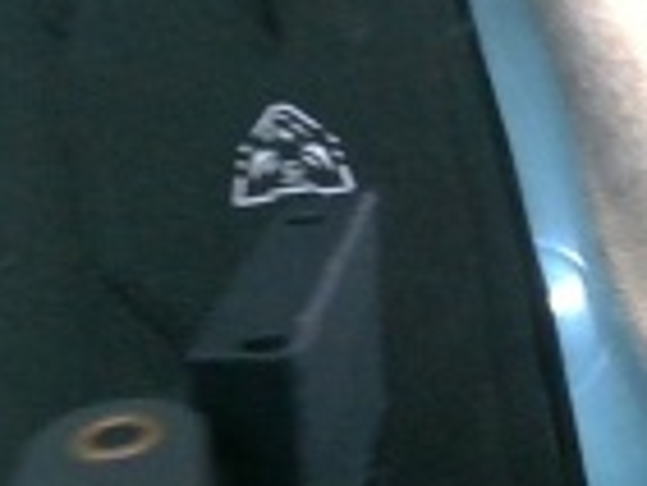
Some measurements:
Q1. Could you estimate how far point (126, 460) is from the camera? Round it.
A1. Approximately 7 centimeters.

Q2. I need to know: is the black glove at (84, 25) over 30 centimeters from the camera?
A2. No.

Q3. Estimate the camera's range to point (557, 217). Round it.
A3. Approximately 15 centimeters.

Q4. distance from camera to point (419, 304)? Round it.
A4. Approximately 13 centimeters.

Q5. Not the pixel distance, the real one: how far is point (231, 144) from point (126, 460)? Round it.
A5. Approximately 6 centimeters.

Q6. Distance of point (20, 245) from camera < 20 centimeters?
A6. Yes.

